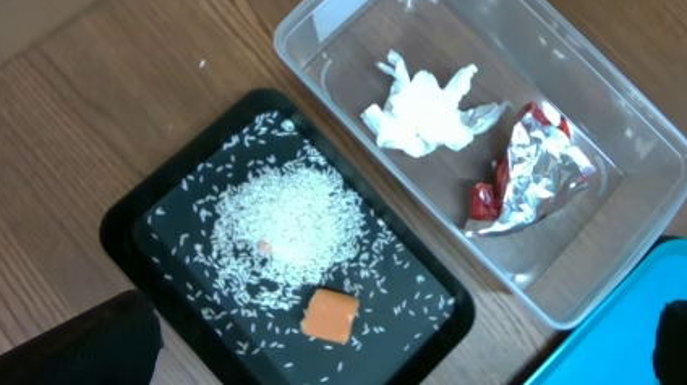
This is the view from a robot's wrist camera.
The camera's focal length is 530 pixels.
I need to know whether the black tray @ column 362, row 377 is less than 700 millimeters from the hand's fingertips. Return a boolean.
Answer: True
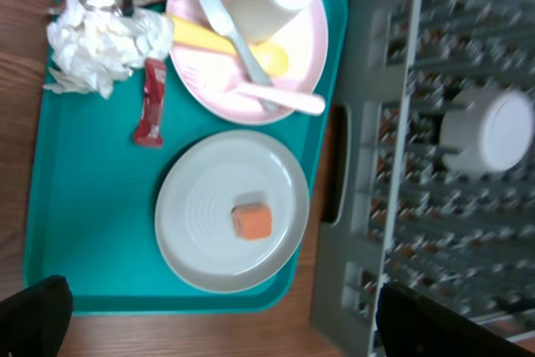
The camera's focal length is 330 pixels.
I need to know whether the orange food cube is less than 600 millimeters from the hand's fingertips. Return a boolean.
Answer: True
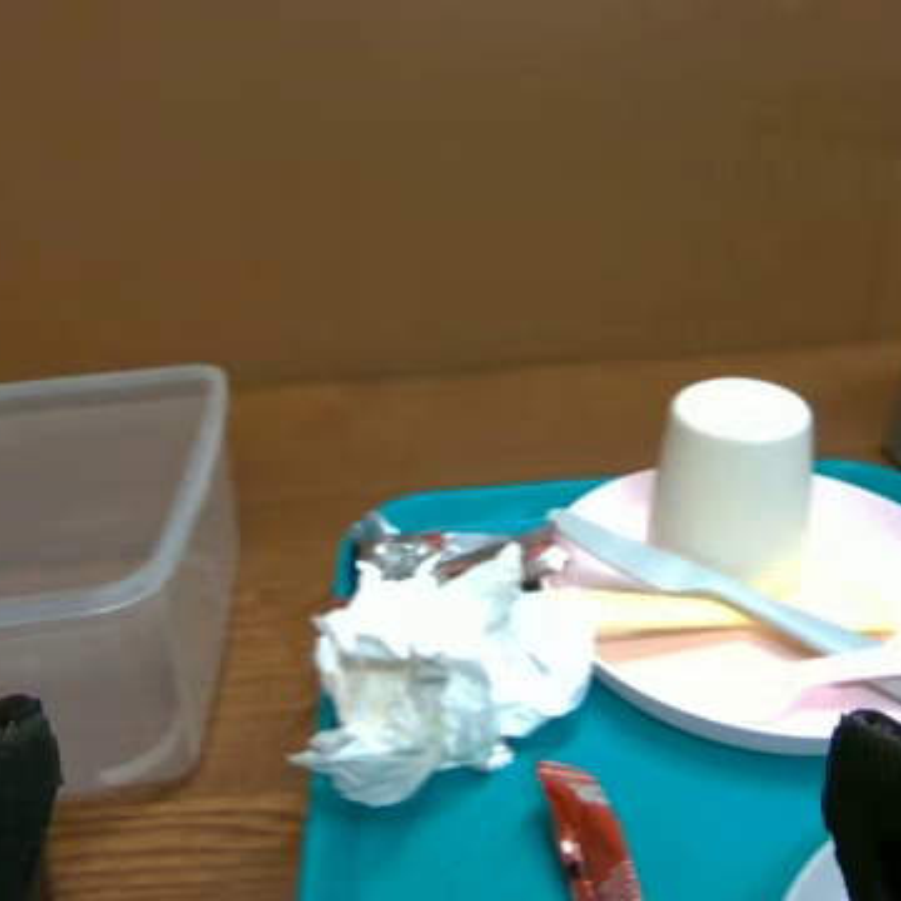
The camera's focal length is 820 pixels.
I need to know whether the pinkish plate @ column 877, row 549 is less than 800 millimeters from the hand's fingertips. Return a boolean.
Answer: True
